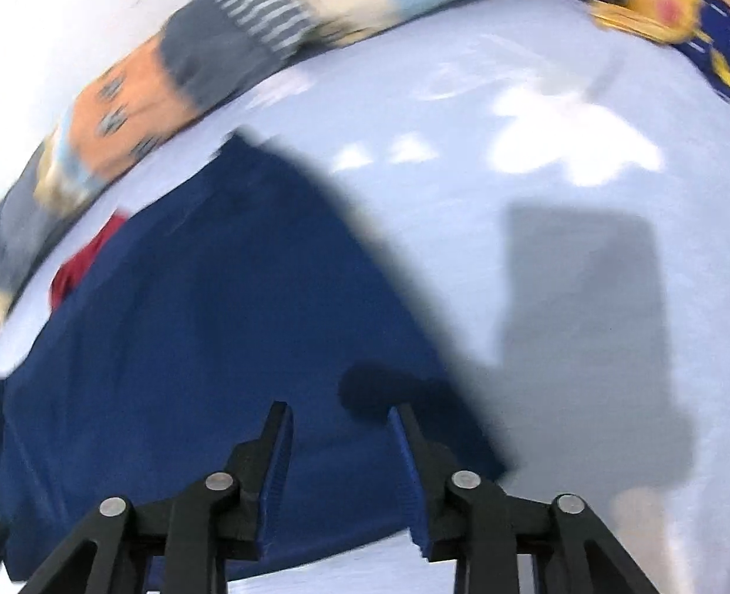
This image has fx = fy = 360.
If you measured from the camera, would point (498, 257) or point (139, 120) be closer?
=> point (498, 257)
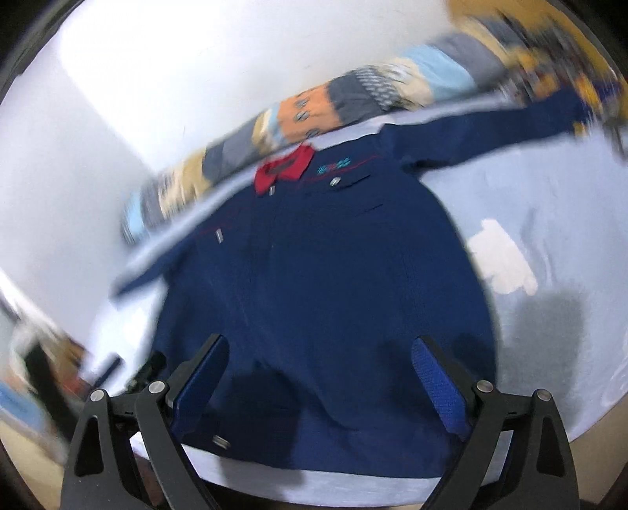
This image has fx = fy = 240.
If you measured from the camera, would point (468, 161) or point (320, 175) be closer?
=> point (468, 161)
